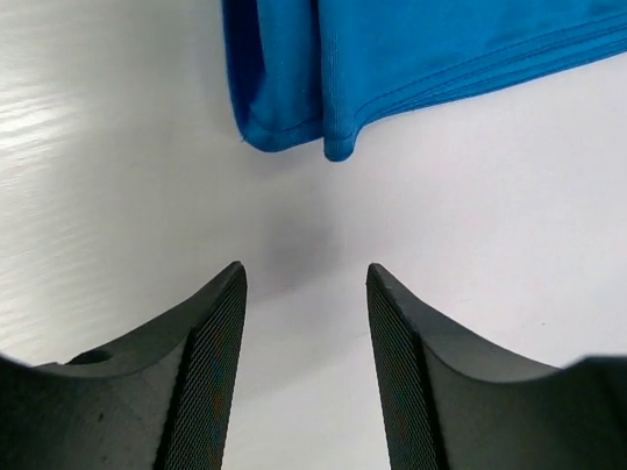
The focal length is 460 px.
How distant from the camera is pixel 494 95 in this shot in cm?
18.6

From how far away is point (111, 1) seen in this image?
0.397ft

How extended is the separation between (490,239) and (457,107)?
0.06 meters

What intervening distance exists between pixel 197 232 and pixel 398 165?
0.263ft

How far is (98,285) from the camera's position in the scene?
14.0 centimetres

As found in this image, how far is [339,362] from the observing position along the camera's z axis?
18.8cm

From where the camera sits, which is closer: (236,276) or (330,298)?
(236,276)

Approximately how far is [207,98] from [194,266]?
55mm

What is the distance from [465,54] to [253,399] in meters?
0.16

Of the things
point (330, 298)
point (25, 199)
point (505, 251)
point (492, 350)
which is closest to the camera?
point (492, 350)

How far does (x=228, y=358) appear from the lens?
0.12 m

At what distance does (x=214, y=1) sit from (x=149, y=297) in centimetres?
9.4

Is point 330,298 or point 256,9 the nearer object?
point 256,9

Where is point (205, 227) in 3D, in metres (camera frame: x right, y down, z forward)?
(-0.035, -0.002, 0.149)

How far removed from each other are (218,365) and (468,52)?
146mm

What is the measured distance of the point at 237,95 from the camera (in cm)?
14.1

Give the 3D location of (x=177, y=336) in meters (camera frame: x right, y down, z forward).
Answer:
(-0.026, 0.020, 0.088)

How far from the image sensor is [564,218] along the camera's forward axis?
0.735ft

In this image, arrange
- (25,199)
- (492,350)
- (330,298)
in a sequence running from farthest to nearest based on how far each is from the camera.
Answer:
(330,298) → (25,199) → (492,350)

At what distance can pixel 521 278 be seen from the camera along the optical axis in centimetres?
22.3

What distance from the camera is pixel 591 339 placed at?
0.26 metres

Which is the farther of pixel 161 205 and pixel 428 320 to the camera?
pixel 161 205

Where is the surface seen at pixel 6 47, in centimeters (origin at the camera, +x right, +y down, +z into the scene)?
(-8.0, -4.9, 11.4)
